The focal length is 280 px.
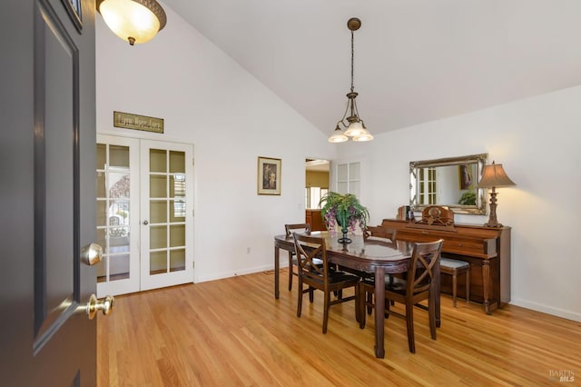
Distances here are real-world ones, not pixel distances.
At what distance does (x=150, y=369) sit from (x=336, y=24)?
368 centimetres

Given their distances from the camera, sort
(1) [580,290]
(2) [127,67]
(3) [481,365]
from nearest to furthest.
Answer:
(3) [481,365], (1) [580,290], (2) [127,67]

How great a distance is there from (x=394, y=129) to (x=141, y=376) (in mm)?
4409

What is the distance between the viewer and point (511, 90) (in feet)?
10.0

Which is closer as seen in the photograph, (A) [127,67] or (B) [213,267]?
(A) [127,67]

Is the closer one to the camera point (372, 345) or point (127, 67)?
point (372, 345)

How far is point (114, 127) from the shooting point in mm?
3383

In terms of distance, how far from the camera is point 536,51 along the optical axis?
8.53 ft

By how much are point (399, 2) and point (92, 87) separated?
113 inches

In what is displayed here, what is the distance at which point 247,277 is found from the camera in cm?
421

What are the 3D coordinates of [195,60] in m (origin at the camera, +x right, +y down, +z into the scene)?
(-1.36, -1.91, 3.95)

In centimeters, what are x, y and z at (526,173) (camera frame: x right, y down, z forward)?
(266, -23, 311)

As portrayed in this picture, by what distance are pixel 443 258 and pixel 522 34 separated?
2444 millimetres

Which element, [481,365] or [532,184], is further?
[532,184]

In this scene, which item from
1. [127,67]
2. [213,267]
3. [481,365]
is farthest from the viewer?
[213,267]

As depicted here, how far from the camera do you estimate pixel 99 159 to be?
331 cm

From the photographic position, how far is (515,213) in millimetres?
3191

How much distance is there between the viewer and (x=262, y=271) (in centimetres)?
455

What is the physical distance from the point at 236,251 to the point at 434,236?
281 cm

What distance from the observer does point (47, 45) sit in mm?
551

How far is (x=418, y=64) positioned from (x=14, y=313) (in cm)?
376

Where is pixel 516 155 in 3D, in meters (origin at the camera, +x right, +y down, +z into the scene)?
(2.61, -0.44, 3.18)

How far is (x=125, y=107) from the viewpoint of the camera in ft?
11.3
